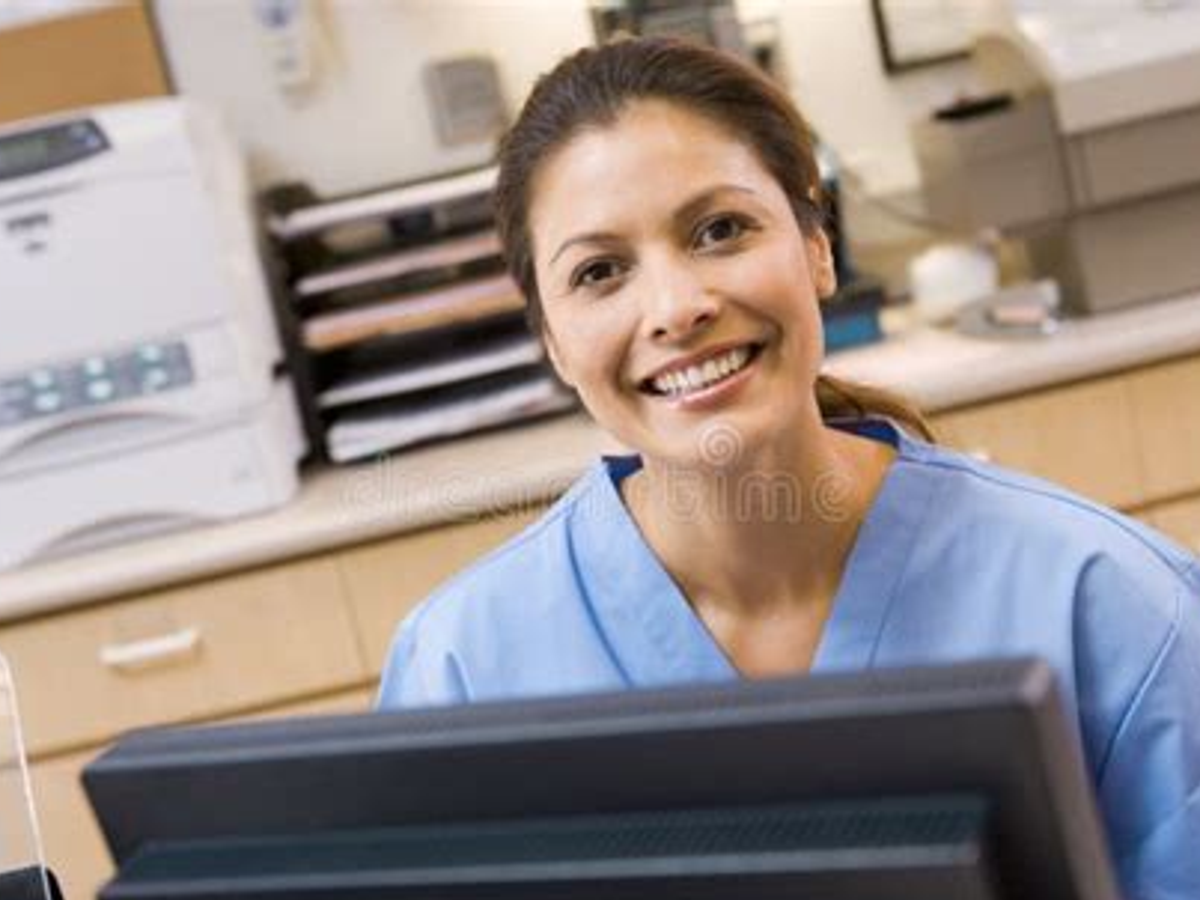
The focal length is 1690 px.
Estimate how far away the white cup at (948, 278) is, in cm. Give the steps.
Opposite edges: (908, 279), (1000, 279)
True size ≈ 13.9 cm
Size in the image = 1000 − 908 = 92 px
Distance = focal length × true size ÷ size in the image = 1690 × 13.9 ÷ 92 = 255.3 cm
